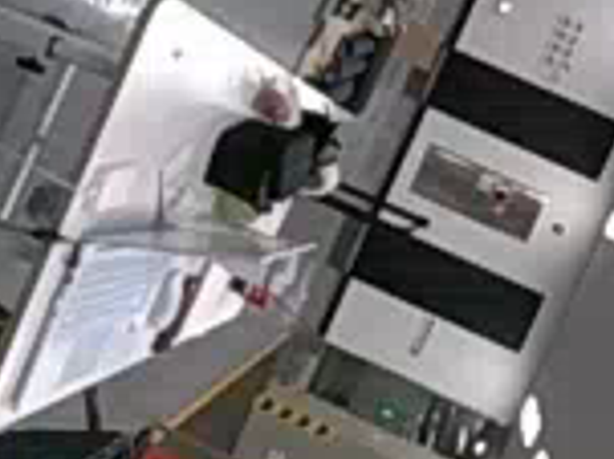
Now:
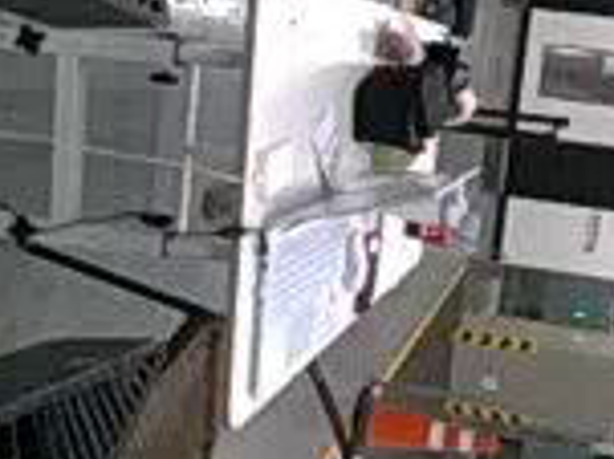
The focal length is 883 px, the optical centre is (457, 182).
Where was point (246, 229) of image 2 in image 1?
[61, 237]
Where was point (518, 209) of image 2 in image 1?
[357, 292]
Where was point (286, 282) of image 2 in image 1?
[87, 300]
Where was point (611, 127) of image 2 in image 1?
[469, 241]
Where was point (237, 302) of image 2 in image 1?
[28, 307]
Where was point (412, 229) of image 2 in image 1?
[237, 284]
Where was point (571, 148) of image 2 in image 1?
[425, 249]
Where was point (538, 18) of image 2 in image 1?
[431, 117]
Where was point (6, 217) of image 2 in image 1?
out of view
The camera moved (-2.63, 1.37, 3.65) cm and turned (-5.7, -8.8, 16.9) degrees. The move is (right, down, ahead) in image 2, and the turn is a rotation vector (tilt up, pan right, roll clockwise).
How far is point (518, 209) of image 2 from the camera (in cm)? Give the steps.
In image 1: (357, 292)
Lens distortion: small
Corrected for the turn = (357, 292) rotated by (5.7, 8.8, -16.9) degrees = (515, 209)
Shift in x = 515 - 518 = -3 px, too small to triangulate
Depth by eye ≈ 977.4 cm
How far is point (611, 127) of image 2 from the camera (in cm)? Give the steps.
In image 1: (469, 241)
Lens distortion: small
Corrected for the turn = (469, 241) rotated by (5.7, 8.8, -16.9) degrees = (608, 128)
Shift in x = 608 - 611 = -3 px, too small to triangulate
Depth by eye ≈ 954.7 cm
